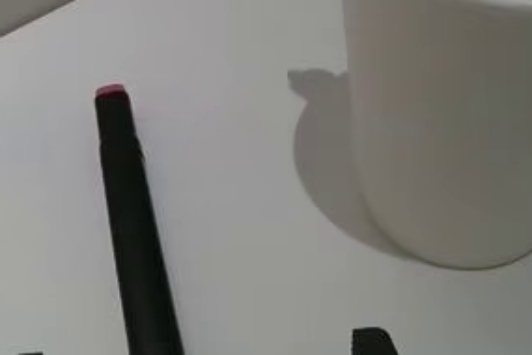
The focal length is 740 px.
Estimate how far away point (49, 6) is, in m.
0.326
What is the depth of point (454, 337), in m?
0.207
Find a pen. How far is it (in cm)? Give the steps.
Location: (150, 318)
Endpoints: (122, 307), (169, 298)
Size in the image = sqrt((169 - 122)^2 + (307 - 298)^2) = 48 px
Actual size: about 1.4 cm
Depth = focal length * actual size / size in the image = 740 * 1.4 / 48 = 21.6 cm
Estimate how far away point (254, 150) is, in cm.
26.1
